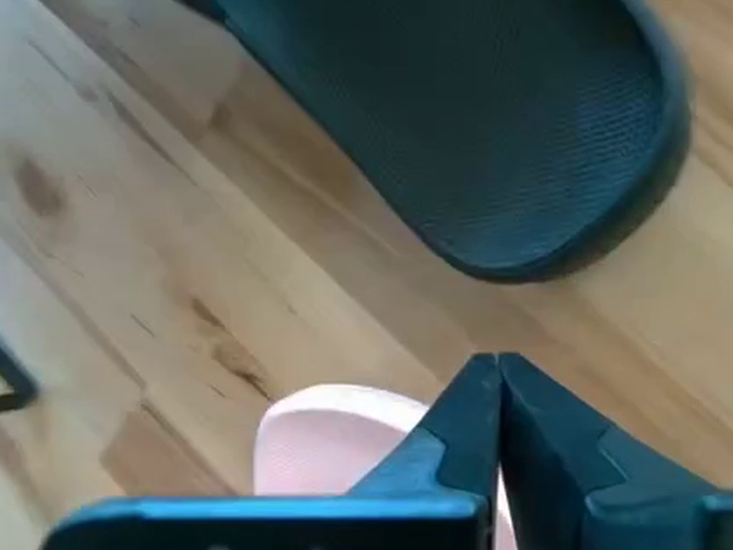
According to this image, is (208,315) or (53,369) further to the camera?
(53,369)

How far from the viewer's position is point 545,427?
7.1 centimetres

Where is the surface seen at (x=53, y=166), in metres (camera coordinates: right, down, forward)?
(-0.134, -0.047, 0.267)

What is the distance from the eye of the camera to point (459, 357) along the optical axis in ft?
0.597

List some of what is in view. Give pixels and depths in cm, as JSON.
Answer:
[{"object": "pink slide", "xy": [334, 434], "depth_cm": 18.8}]

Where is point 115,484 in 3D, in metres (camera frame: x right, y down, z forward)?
(-0.102, 0.086, 0.249)

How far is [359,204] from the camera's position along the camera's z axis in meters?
0.199

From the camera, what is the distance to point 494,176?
173 millimetres

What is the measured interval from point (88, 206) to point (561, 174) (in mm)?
197

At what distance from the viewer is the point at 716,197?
0.484 ft

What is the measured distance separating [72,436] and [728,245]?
264 millimetres

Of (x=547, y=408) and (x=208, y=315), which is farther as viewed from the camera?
(x=208, y=315)

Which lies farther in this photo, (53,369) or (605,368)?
(53,369)

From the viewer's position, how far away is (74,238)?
0.260 m

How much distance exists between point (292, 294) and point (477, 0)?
0.117 m

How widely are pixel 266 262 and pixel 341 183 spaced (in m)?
0.042

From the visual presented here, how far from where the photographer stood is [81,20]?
0.259 metres

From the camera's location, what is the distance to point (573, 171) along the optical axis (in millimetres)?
162
